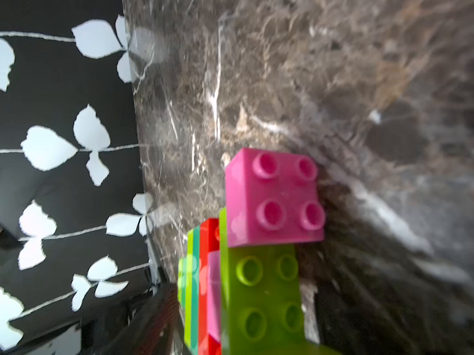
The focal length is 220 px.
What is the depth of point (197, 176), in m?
0.217
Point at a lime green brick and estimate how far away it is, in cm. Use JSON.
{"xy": [261, 296], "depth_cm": 8.1}
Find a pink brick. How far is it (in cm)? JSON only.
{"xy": [276, 212], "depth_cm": 7.3}
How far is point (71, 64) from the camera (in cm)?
50.2
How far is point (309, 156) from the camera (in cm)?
9.3
